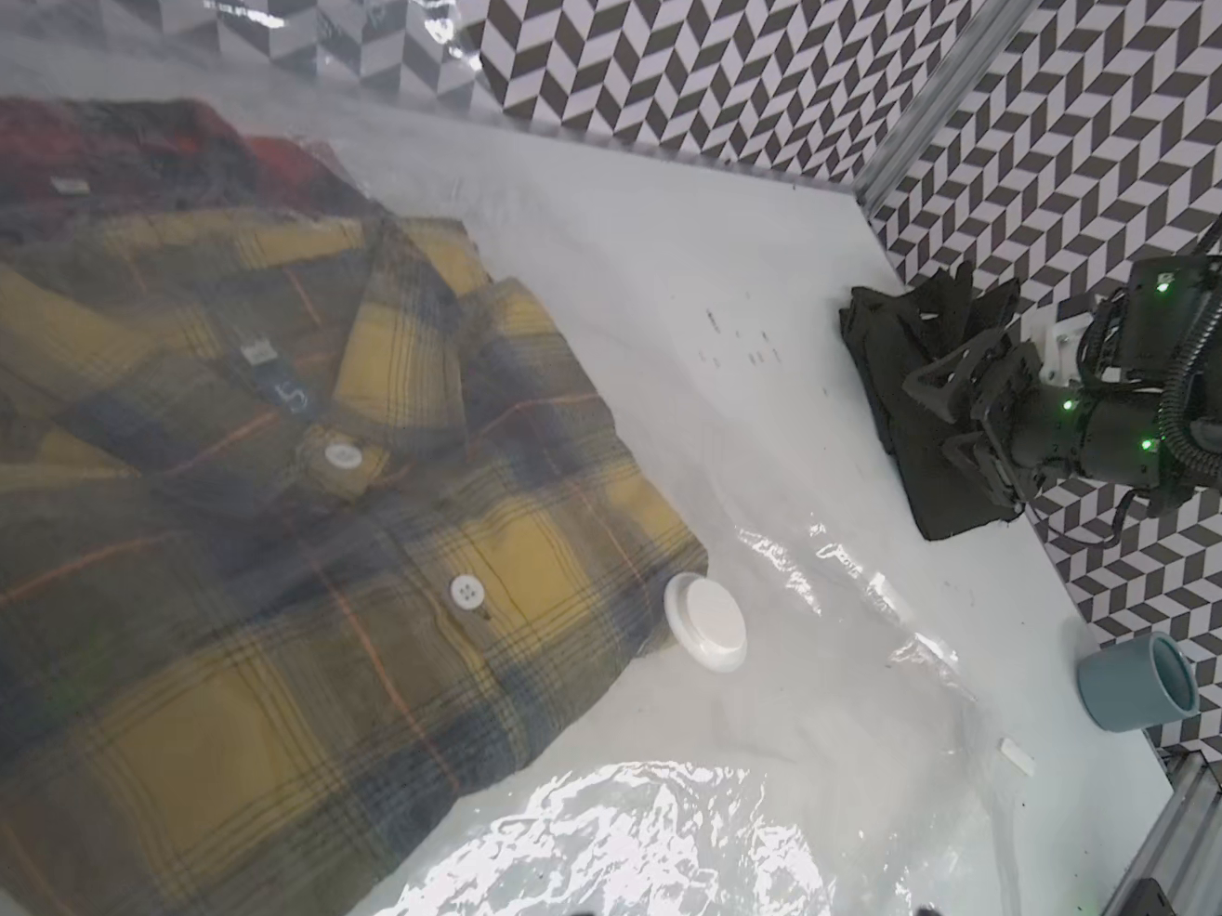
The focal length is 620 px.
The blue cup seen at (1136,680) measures 102 mm across.
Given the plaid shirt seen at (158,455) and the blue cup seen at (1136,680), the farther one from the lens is the blue cup.
